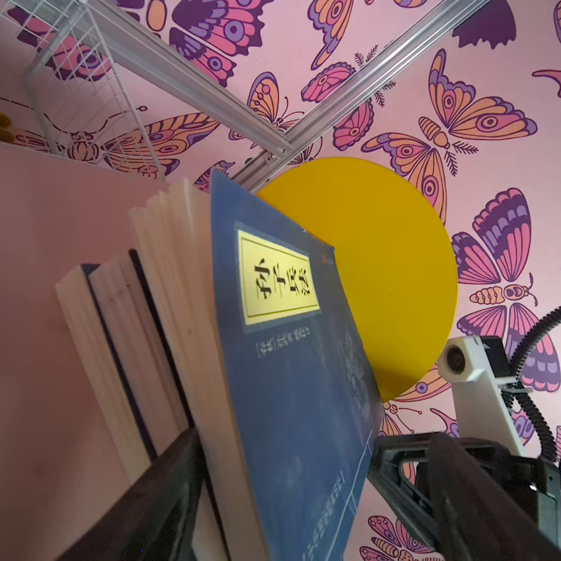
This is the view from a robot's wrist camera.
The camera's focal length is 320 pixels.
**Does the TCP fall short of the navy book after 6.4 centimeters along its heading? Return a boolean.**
false

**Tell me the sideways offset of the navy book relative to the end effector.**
left 0.5 centimeters

